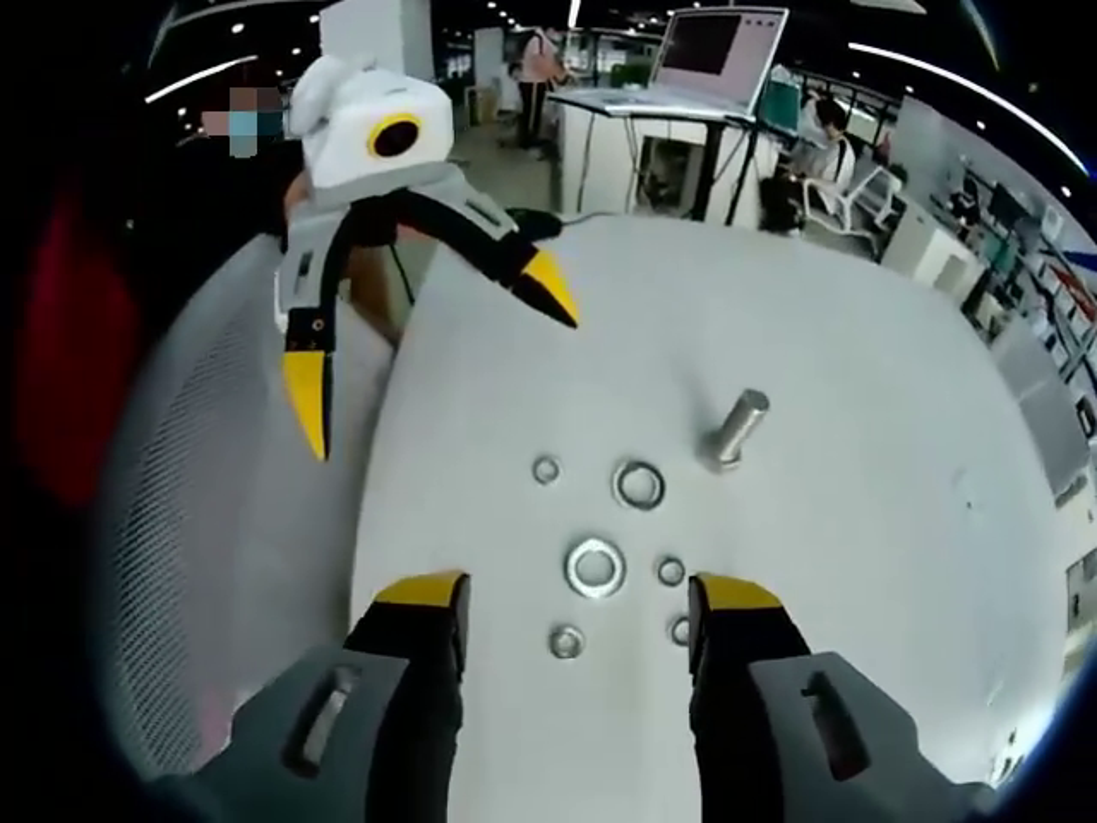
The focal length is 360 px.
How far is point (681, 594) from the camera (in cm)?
18.8
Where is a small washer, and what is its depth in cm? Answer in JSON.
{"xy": [645, 498], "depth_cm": 22.4}
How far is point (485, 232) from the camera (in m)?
0.177
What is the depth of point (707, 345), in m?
0.305
